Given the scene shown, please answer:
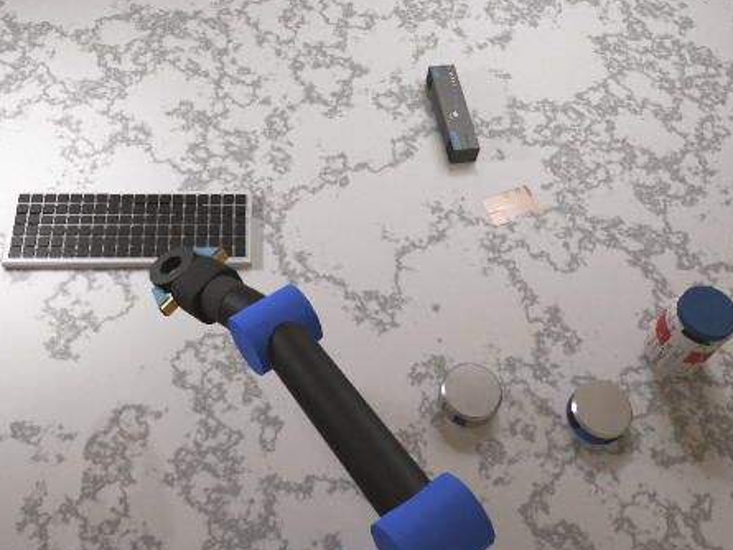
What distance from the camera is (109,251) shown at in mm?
1264

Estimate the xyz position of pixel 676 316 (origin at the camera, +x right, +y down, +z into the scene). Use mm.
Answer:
(422, 57, 1195)

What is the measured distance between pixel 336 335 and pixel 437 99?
46.3cm

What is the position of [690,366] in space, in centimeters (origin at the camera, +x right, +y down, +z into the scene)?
(45.8, 12.9, 123.9)

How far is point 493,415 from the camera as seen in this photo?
119.2cm

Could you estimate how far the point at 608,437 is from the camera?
3.883 ft

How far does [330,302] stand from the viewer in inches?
50.34

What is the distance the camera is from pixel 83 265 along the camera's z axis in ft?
4.132

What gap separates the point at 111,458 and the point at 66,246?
1.076 feet

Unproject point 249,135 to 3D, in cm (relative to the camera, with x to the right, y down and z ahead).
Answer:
(-19.3, -22.9, 141.6)

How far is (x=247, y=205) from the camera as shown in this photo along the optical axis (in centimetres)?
133.2

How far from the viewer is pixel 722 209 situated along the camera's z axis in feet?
4.722

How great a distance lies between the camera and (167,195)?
4.338 feet

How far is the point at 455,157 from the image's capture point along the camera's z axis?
1.414 metres
